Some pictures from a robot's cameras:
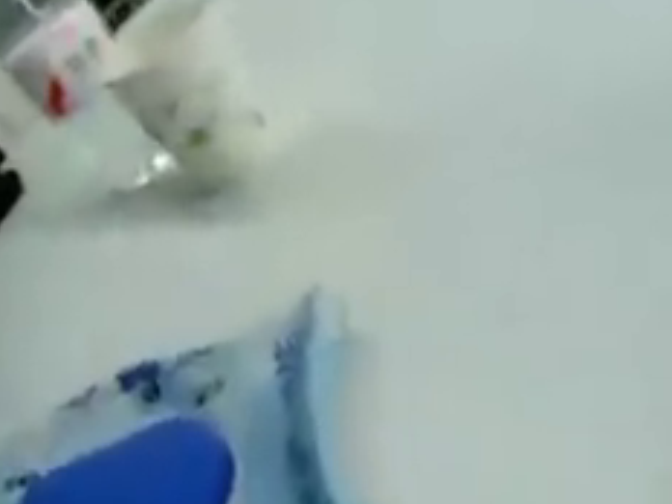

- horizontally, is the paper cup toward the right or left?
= left
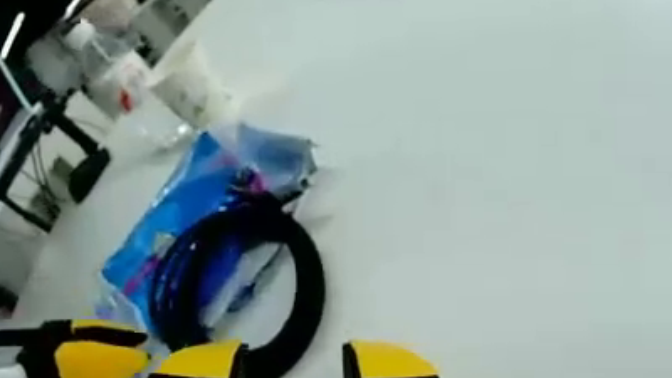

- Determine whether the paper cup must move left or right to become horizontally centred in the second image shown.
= right
